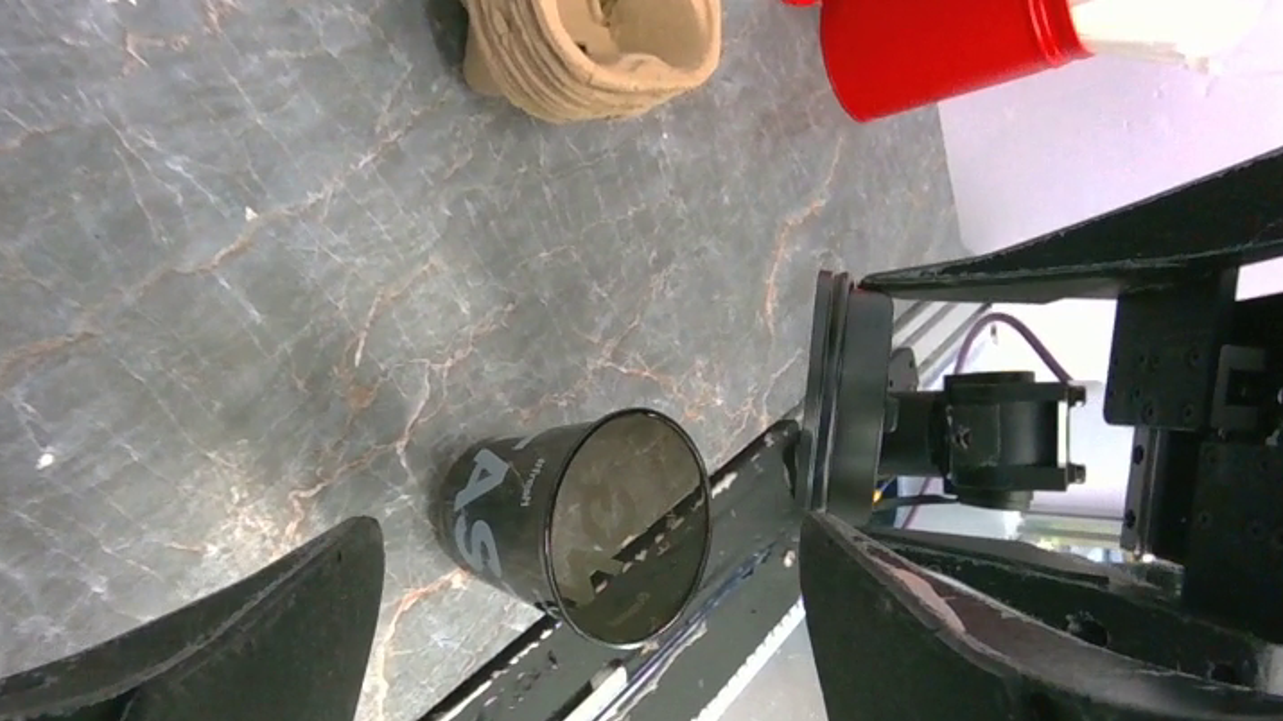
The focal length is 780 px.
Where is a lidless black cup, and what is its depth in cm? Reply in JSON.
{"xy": [535, 538], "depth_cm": 26.2}
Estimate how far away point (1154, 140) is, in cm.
63.8
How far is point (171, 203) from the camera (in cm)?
26.2
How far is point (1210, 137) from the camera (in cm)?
61.4
